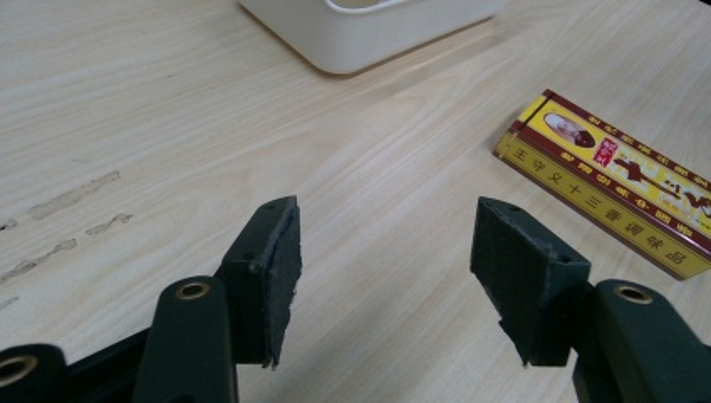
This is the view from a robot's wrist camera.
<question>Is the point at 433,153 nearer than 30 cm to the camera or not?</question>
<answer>yes</answer>
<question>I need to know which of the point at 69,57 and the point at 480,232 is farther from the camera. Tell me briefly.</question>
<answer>The farther one is the point at 69,57.</answer>
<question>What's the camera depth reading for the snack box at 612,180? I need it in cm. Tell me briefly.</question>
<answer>The camera is 19.4 cm from the snack box at 612,180.</answer>
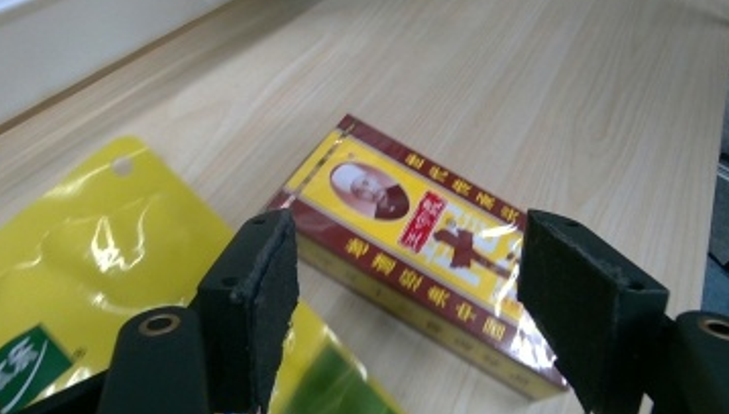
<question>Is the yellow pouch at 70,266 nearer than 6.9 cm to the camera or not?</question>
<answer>no</answer>
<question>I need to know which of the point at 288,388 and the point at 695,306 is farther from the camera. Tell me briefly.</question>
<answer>The farther one is the point at 695,306.</answer>
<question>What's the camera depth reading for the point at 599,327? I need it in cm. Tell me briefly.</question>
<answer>The camera is 7.3 cm from the point at 599,327.</answer>
